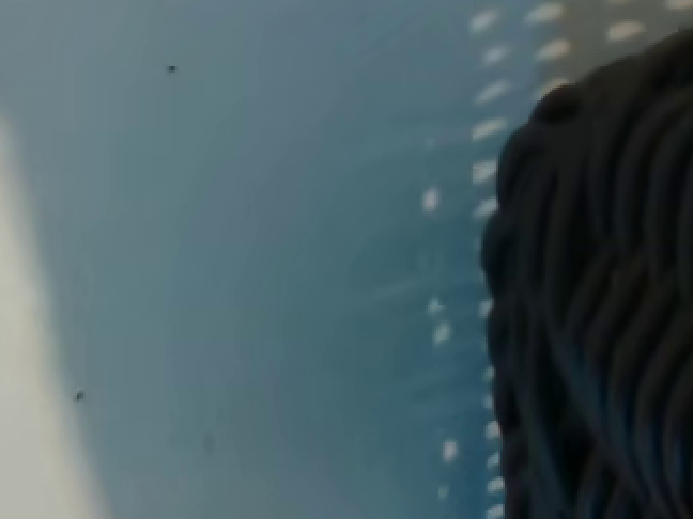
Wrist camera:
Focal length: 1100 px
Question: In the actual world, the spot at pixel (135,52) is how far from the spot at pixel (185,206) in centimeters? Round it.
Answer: I'd say 2cm.

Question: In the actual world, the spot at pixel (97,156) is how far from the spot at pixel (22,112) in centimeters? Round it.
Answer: I'd say 1cm.

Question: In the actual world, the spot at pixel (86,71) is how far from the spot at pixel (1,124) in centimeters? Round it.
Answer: I'd say 1cm.

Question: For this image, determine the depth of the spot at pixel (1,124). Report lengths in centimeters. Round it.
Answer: Somewhere near 12cm.

